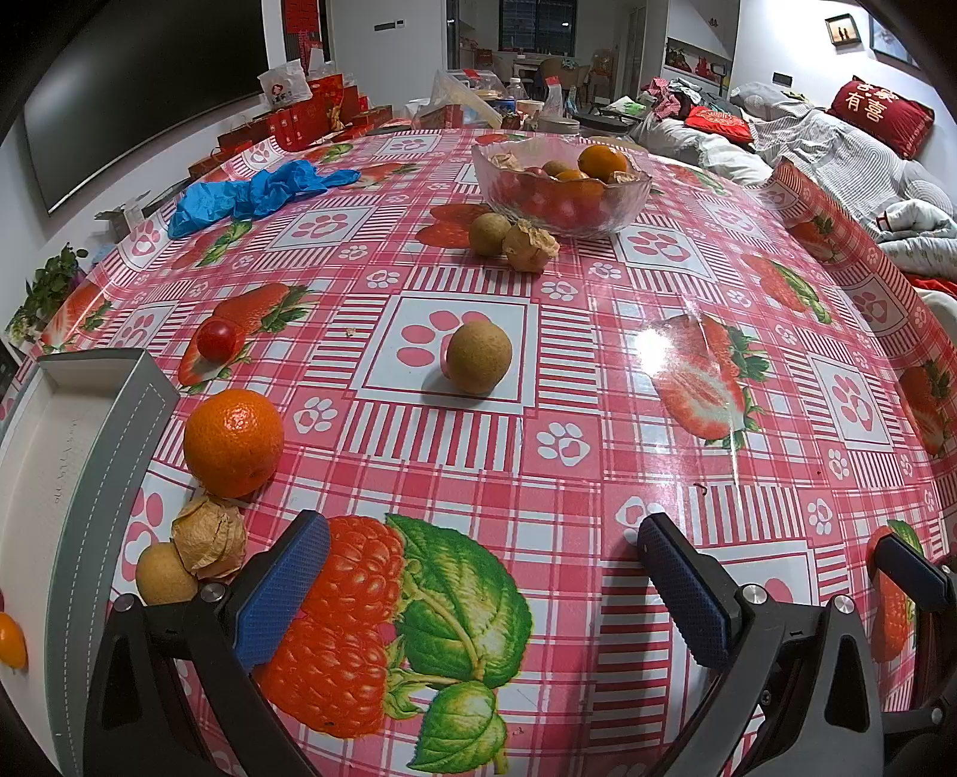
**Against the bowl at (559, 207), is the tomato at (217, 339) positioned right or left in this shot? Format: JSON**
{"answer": "left"}

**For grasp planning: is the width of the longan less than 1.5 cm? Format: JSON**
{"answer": false}

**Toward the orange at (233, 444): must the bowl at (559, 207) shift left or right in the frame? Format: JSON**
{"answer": "left"}

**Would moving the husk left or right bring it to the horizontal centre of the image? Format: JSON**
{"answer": "right"}

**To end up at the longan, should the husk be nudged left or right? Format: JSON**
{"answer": "right"}

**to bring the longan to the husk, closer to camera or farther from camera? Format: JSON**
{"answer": "closer"}

